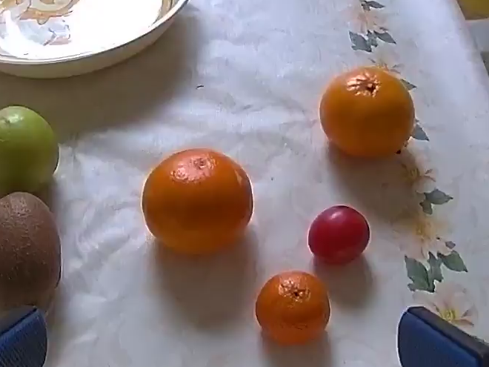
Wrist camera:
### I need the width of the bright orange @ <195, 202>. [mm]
55 millimeters

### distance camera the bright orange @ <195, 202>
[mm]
266 millimeters

